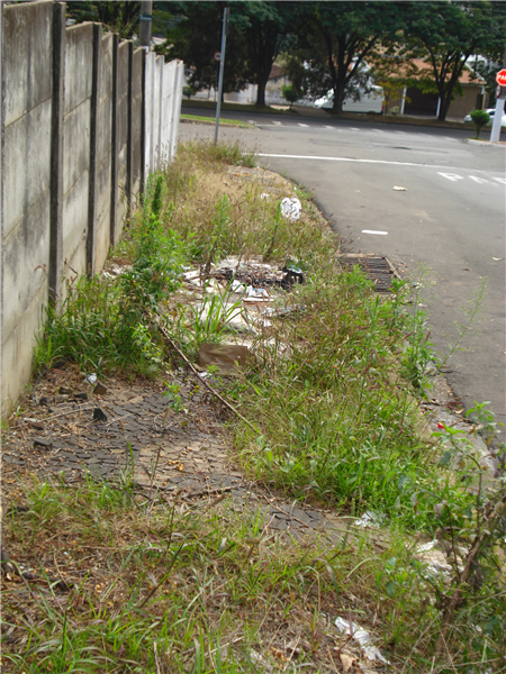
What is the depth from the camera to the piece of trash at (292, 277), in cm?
621.1
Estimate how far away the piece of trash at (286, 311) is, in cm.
512.1
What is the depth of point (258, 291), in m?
5.939
